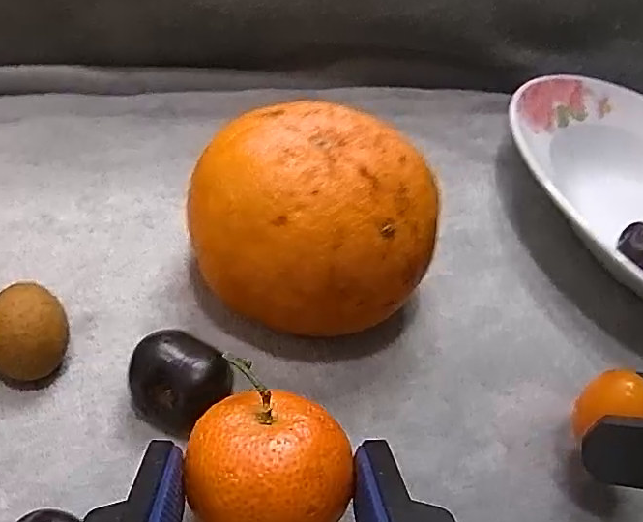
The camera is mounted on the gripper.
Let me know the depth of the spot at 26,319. Looks like 14.0 cm.
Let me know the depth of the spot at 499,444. Looks like 16.0 cm.
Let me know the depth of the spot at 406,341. Looks like 18.2 cm.
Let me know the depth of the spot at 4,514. Looks like 12.0 cm.
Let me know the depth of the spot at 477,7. Looks like 27.5 cm.
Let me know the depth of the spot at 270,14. Looks like 25.7 cm.
